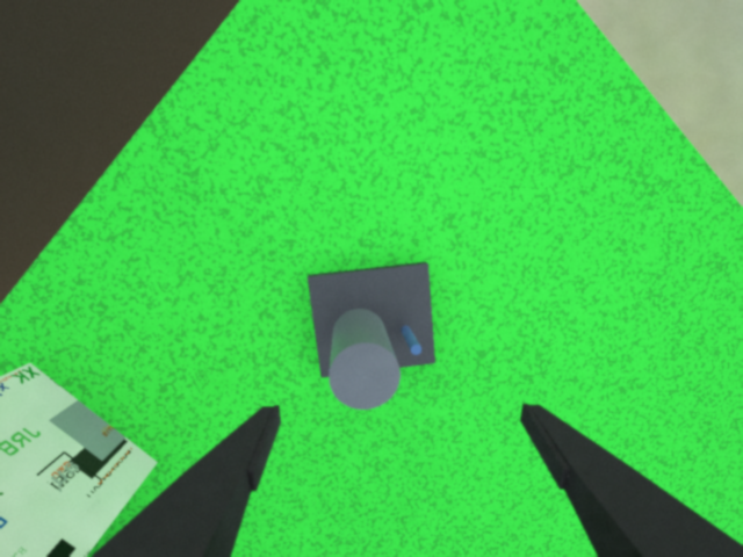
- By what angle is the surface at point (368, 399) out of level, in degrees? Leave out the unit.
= 0
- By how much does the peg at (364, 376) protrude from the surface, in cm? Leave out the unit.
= 5.8
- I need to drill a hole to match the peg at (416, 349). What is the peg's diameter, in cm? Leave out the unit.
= 0.6
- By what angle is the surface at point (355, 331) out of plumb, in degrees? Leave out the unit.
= 0
